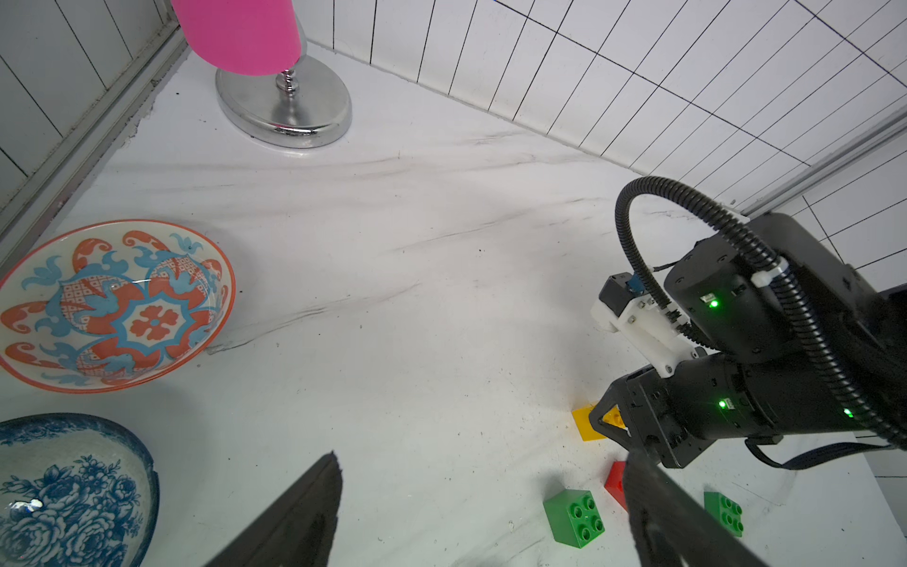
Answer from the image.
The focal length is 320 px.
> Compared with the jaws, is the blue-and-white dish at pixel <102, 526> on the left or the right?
left
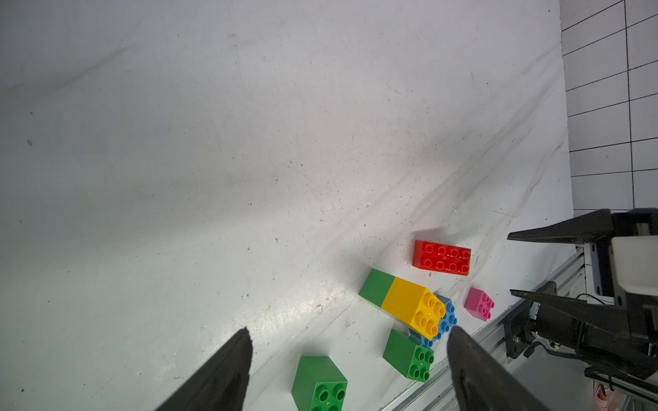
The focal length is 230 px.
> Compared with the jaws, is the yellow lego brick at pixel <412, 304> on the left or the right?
right
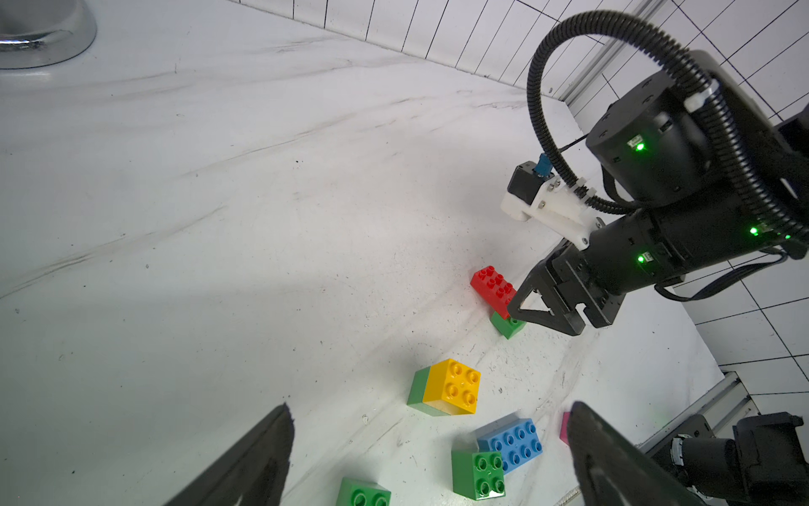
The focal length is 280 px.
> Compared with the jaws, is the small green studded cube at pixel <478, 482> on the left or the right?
right
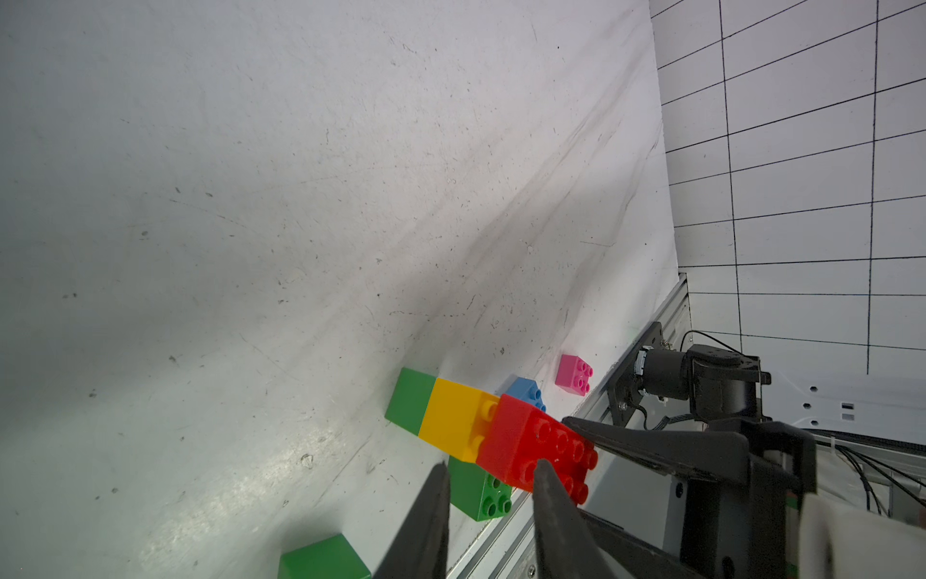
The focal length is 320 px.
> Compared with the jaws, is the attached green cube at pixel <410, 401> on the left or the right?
left
